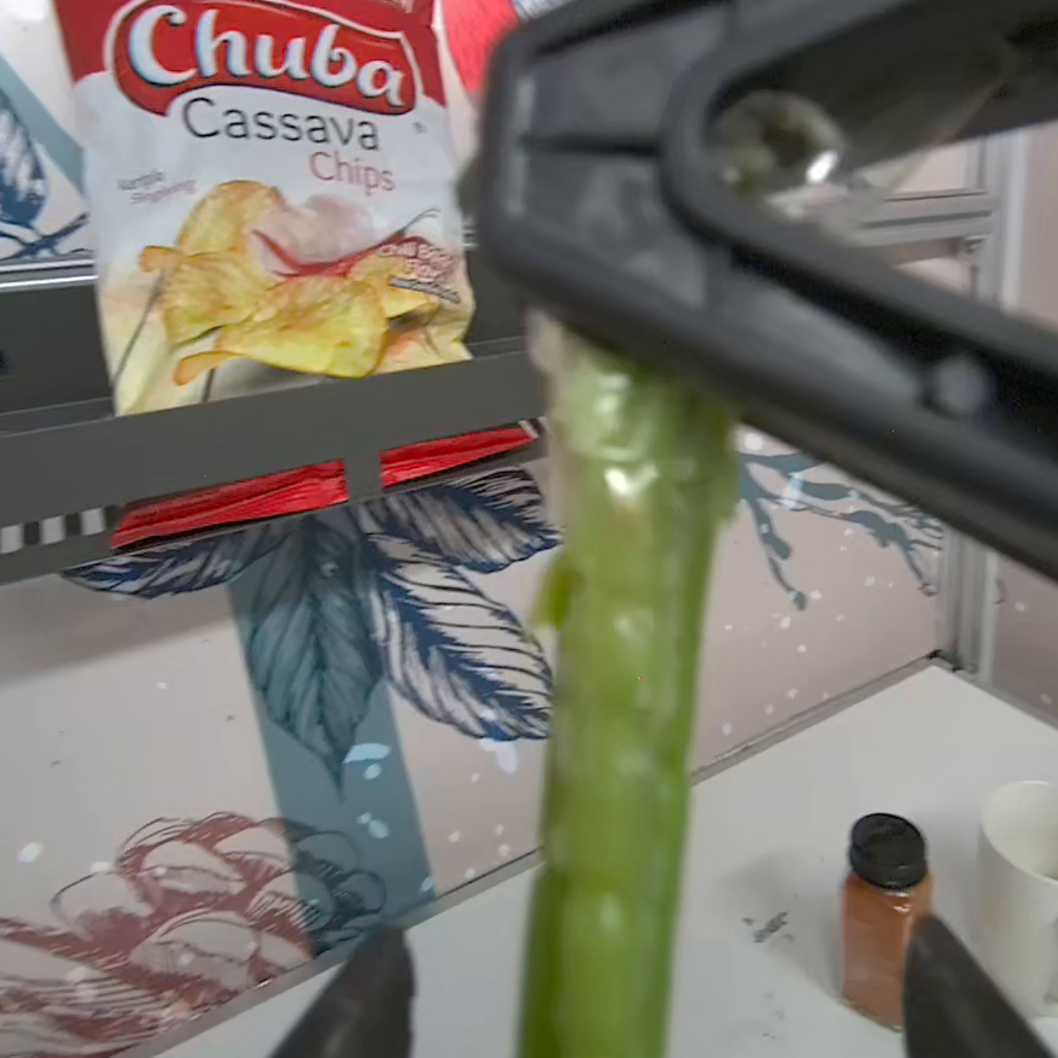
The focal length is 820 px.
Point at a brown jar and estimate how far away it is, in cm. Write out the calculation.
Position in the image: (883, 916)
Edge pixels: (871, 1019), (894, 815)
Apparent size = √((894 − 871)² + (1019 − 815)²) = 205 px
Real size ≈ 11.5 cm
Distance = focal length × real size ÷ apparent size = 820 × 11.5 ÷ 205 = 46.0 cm
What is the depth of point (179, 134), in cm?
35.8
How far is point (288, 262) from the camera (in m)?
0.373
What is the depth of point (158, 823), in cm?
50.7
